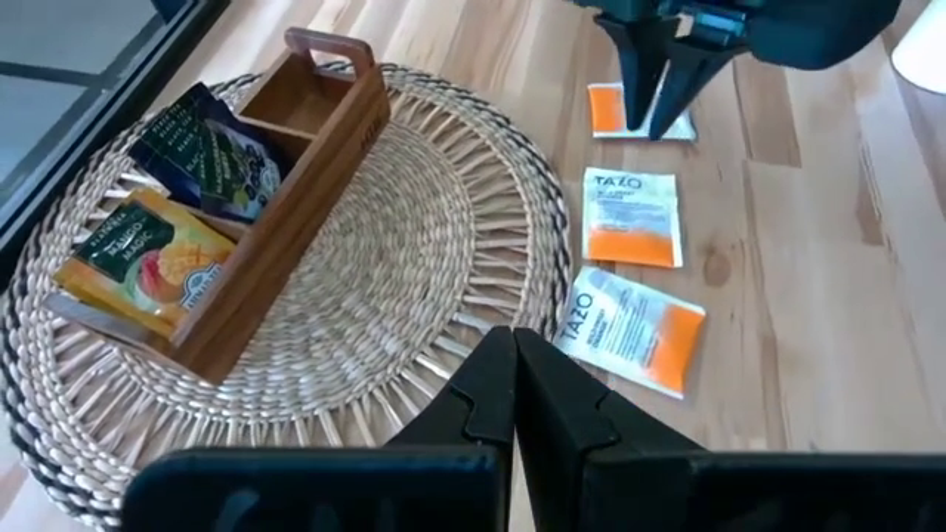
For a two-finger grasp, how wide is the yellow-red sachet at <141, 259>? roughly 6.4 cm
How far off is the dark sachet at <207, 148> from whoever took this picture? roughly 27.6 cm
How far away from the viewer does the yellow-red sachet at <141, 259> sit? roughly 25.6 cm
